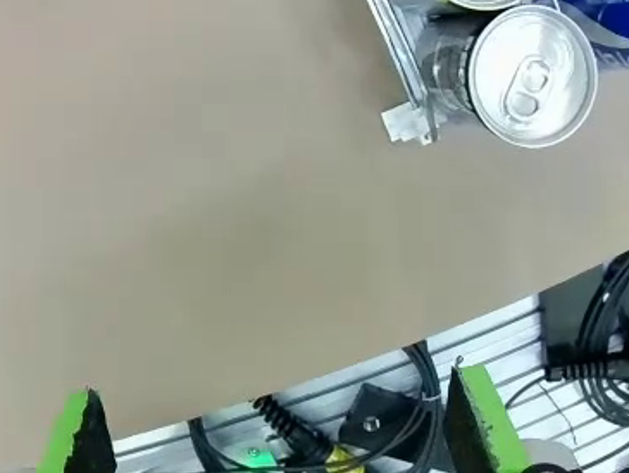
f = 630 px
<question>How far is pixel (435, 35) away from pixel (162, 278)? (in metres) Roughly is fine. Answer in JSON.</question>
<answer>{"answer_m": 0.21}</answer>
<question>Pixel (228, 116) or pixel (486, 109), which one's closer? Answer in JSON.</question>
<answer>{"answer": "pixel (486, 109)"}</answer>
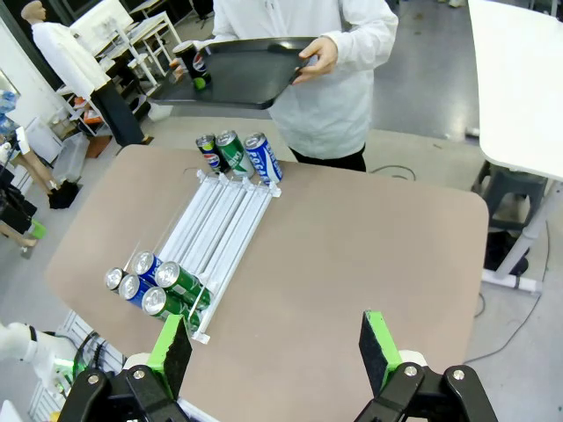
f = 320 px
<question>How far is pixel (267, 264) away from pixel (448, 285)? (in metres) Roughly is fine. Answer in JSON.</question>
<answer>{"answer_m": 0.36}</answer>
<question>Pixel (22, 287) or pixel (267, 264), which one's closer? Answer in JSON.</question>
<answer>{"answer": "pixel (267, 264)"}</answer>
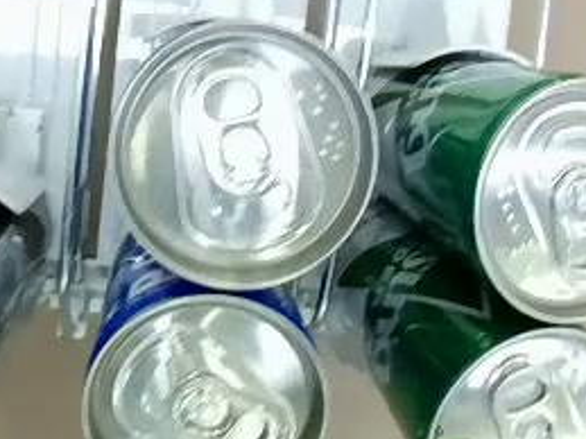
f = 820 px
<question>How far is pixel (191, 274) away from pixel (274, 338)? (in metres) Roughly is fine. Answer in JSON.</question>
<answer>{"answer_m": 0.02}</answer>
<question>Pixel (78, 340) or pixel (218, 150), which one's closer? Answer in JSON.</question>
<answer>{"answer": "pixel (218, 150)"}</answer>
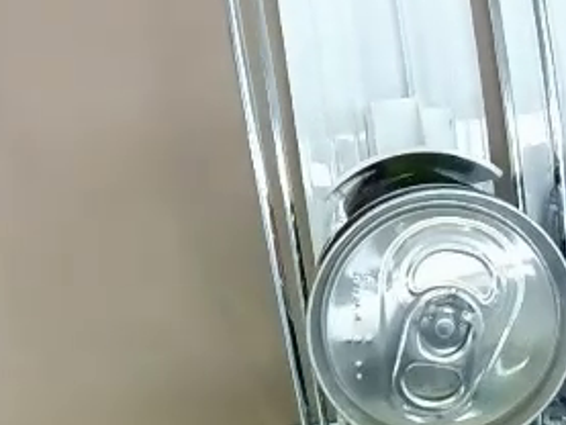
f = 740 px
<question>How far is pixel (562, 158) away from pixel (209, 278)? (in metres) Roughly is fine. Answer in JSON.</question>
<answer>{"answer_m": 0.13}</answer>
